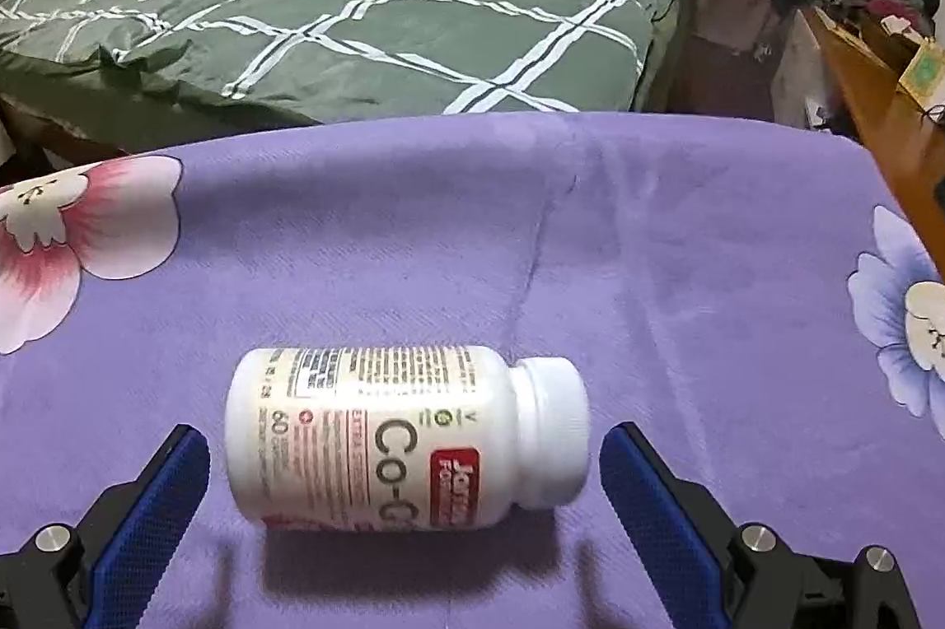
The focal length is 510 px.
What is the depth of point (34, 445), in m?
0.144
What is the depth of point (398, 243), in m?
0.193
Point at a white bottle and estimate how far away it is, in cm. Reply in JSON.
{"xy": [432, 435], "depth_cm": 10.4}
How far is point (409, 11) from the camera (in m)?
0.750
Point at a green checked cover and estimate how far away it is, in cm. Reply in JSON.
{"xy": [277, 4], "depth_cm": 81.5}
